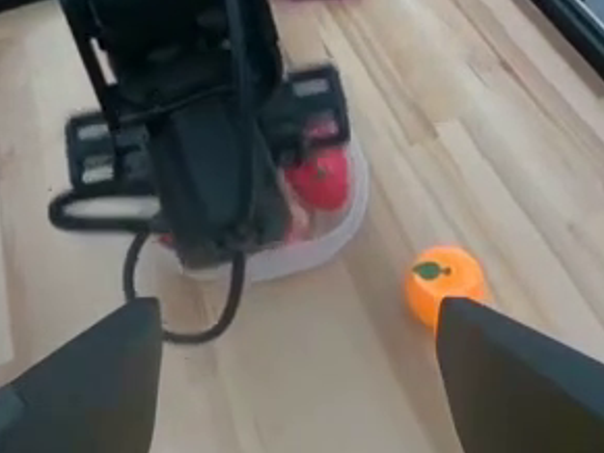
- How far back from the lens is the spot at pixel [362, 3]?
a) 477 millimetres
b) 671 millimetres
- b
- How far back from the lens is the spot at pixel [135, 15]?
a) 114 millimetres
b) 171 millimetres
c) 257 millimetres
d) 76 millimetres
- c
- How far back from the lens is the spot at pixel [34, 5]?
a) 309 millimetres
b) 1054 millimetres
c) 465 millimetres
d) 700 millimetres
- d
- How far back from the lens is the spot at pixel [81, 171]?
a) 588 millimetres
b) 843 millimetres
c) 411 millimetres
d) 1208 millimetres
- c
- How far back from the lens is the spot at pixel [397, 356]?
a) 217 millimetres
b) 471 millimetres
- b
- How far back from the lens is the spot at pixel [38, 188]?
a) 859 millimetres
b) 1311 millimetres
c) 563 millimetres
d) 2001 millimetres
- c
